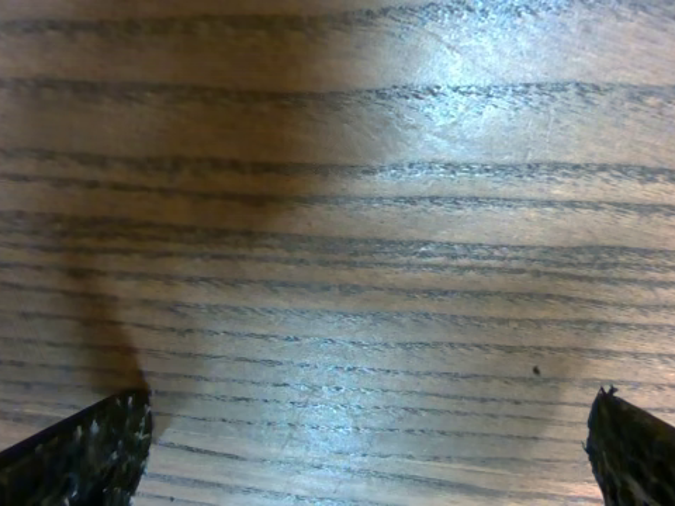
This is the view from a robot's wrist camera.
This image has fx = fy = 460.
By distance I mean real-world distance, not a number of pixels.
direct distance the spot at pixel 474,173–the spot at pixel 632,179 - 33 millimeters
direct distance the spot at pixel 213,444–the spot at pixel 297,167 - 65 millimeters
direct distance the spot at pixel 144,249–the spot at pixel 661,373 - 118 millimeters
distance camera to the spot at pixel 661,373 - 103 millimeters
